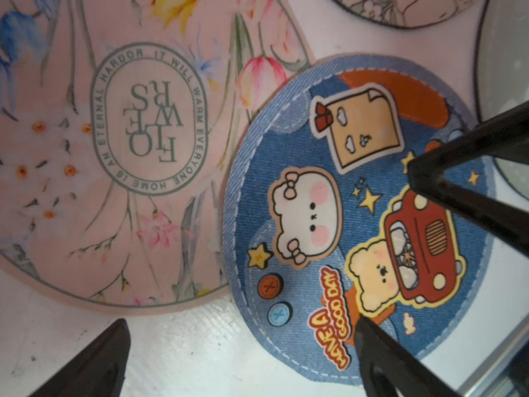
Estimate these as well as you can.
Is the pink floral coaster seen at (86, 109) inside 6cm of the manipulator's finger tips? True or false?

false

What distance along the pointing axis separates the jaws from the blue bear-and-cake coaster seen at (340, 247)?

4.5cm

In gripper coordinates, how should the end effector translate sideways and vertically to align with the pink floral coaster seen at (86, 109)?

7.0cm left, 7.6cm up

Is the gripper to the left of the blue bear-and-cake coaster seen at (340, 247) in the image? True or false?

true

